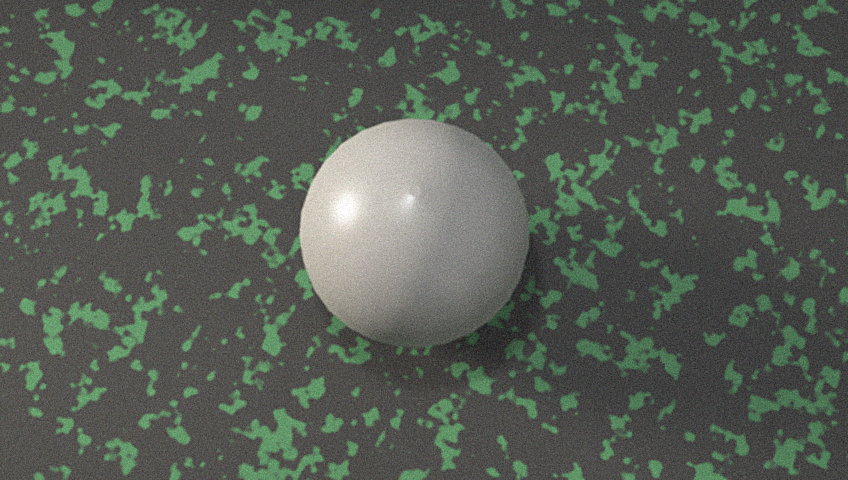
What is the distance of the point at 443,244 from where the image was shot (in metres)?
0.326

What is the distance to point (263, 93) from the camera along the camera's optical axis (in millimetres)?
417

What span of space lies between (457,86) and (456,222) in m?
0.105

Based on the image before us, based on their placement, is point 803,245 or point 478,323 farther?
point 803,245

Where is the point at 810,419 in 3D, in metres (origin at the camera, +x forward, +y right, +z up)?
(0.378, 0.128, -0.060)

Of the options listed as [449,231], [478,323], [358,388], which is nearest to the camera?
[449,231]

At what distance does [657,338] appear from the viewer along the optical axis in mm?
387

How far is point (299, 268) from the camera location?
39.5 cm

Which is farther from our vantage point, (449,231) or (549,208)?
(549,208)

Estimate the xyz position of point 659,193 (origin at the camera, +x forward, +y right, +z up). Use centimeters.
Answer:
(40.5, 8.4, 1.7)

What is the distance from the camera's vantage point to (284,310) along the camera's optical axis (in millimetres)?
390

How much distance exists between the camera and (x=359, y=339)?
0.386 m

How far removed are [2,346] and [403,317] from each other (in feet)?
0.477

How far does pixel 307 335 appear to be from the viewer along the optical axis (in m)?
0.387

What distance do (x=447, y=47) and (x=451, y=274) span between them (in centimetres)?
12.5

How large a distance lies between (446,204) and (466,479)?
3.89 inches

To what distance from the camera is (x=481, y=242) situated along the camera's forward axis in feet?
1.085

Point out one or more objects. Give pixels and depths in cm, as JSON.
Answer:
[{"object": "ball", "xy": [414, 233], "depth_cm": 32.5}]
